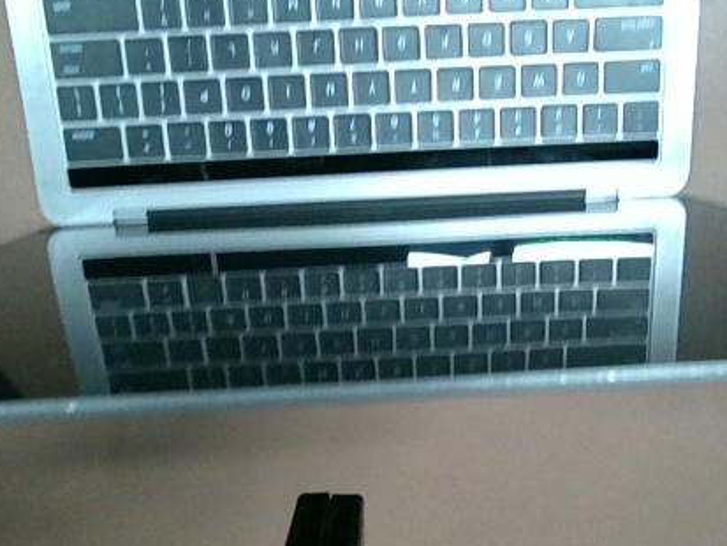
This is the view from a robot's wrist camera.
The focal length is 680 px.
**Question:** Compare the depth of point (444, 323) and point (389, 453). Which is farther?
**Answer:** point (389, 453)

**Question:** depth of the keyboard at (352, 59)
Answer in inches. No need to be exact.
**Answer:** 12 in

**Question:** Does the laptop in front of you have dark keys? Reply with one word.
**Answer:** Yes

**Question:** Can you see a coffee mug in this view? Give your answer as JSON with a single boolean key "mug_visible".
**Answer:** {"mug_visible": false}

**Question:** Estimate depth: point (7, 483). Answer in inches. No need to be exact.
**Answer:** 14 in

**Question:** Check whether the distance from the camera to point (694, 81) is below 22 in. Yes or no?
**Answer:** yes

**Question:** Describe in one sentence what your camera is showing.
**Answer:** An open silver laptop appears upside down on a brownish surface, with its black keys reflected in its glossy screen and dark gripper tips visible at the bottom edge.

